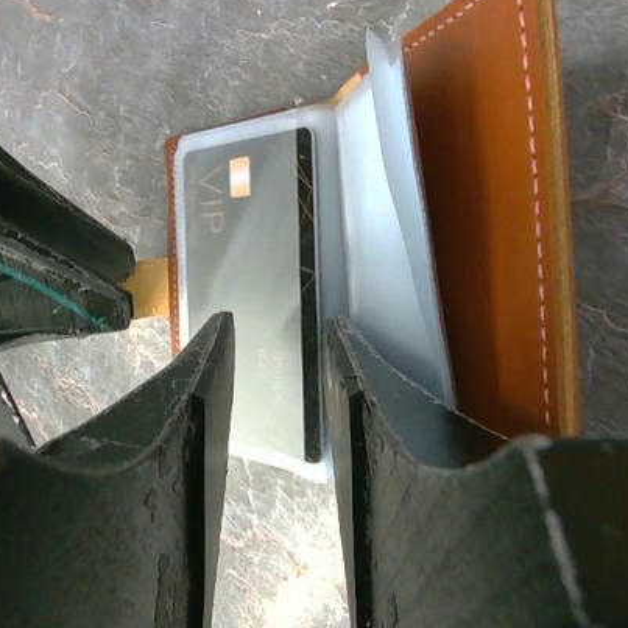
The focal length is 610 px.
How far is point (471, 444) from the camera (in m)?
0.073
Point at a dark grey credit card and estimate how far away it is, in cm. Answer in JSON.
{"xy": [248, 187], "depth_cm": 16.7}
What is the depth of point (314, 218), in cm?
15.4
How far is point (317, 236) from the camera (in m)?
0.154
